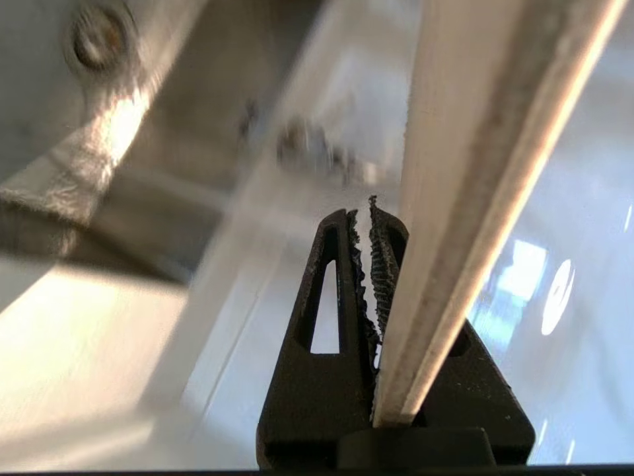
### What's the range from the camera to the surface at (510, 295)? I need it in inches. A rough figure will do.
Its depth is about 23 inches.

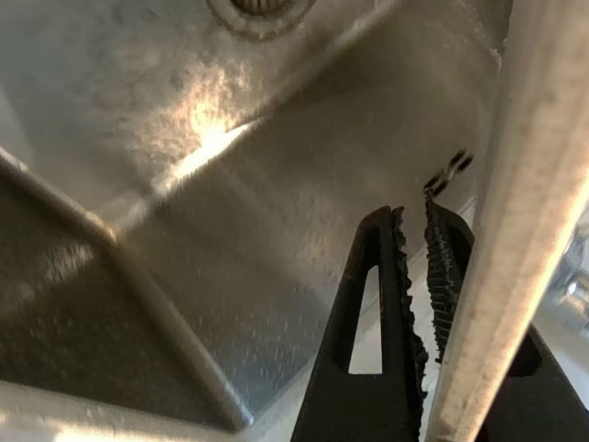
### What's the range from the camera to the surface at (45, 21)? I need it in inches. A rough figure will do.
Its depth is about 13 inches.

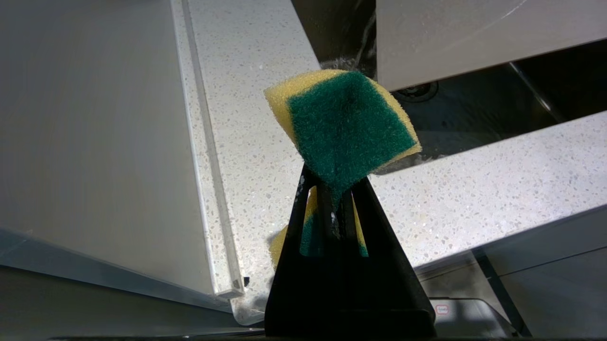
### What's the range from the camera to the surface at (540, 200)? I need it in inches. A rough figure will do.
Its depth is about 11 inches.

